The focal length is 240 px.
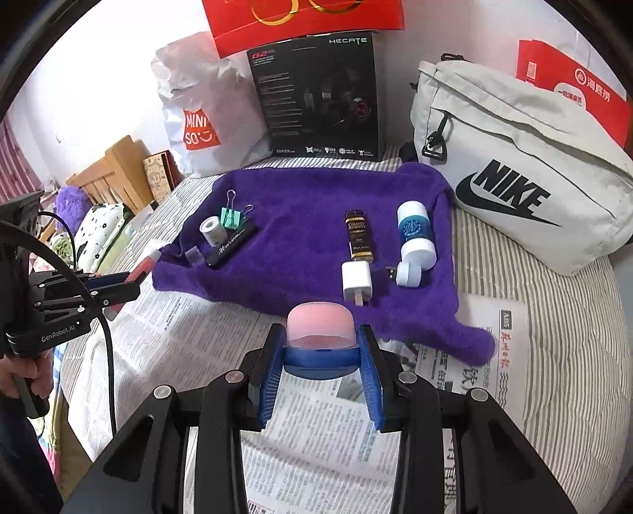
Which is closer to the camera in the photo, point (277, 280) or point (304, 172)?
point (277, 280)

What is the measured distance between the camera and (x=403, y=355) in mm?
196

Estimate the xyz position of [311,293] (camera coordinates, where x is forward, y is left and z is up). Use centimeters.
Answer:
(24.3, 1.0, -2.5)

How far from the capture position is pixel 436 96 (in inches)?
8.82

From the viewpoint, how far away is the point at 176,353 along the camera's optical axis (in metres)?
0.223

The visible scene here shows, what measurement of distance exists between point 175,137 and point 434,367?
0.572 m

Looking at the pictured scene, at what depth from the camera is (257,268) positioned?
0.274 metres

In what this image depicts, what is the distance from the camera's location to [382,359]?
87 millimetres

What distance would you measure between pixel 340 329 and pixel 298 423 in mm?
119

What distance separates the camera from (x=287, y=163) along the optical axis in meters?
0.433

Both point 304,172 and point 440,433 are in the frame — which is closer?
point 440,433

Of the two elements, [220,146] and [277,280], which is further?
[220,146]

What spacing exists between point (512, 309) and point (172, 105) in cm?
60.3

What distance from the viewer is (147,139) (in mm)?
625

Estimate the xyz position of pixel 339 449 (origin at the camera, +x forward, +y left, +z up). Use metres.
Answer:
(0.152, -0.014, -0.141)

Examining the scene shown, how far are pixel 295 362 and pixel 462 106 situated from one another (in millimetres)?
318

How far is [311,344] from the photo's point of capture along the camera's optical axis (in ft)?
0.358

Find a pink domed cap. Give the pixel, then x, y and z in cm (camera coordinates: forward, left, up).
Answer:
(319, 324), at (11.3, 0.1, -2.6)
